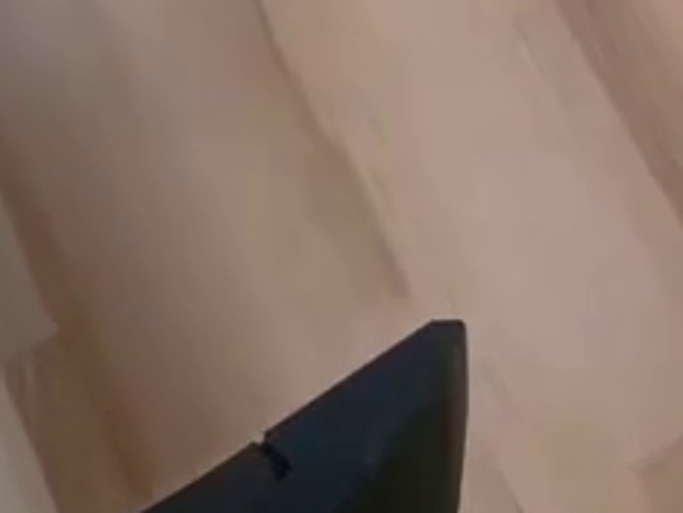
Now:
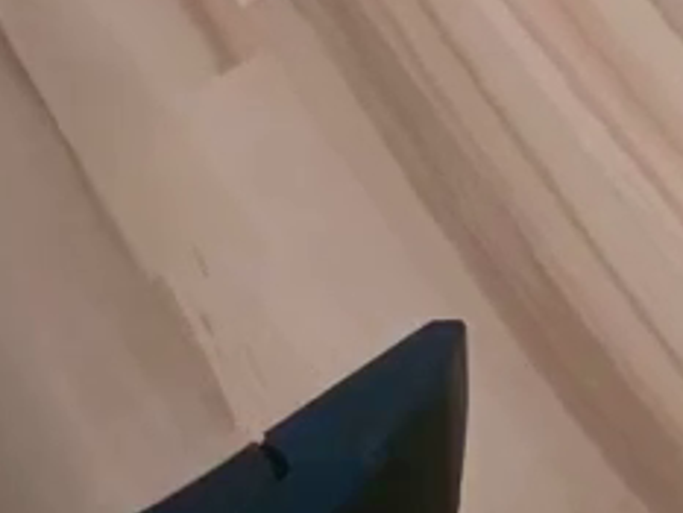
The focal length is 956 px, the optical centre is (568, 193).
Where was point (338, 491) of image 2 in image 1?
on the gripper
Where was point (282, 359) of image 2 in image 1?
[450, 230]
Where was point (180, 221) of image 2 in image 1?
[359, 87]
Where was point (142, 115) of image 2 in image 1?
out of view
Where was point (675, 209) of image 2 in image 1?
out of view
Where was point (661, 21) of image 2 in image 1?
out of view
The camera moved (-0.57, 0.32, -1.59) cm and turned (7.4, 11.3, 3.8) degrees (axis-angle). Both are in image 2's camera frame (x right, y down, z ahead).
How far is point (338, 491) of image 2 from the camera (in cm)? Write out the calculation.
Same point in image 1: it moves with the camera, so can't triangulate
Depth ≈ 6.6 cm
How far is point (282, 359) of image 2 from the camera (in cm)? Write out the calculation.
Same point in image 1: (450, 230)
Lens distortion: small
Corrected for the turn = (450, 230) rotated by (-7.4, -11.3, -3.8) degrees = (255, 375)
Disparity in x = 255 − 282 = -27 px
Pixels from centre = 255 − 568 = -313 px
Depth = (focal length × move right − pixels from centre × move ahead) ÷ disparity = (956 × (-0.57) − (-313) × (-1.59)) ÷ (-27) = (-544.92 − 497.67) ÷ (-27) = -1042.59 ÷ (-27) = 38.6 cm
